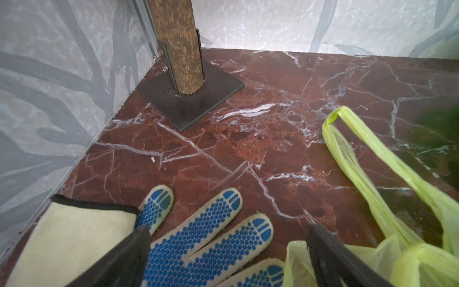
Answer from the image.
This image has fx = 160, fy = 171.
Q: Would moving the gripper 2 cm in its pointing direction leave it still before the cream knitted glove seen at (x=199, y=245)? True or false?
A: True.
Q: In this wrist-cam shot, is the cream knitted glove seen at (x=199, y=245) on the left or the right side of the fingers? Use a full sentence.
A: The lateral correction needed for the cream knitted glove seen at (x=199, y=245) is to the left.
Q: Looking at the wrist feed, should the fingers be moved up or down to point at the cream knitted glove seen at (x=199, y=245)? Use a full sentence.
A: In the gripper's camera frame, the direction toward the cream knitted glove seen at (x=199, y=245) is down.
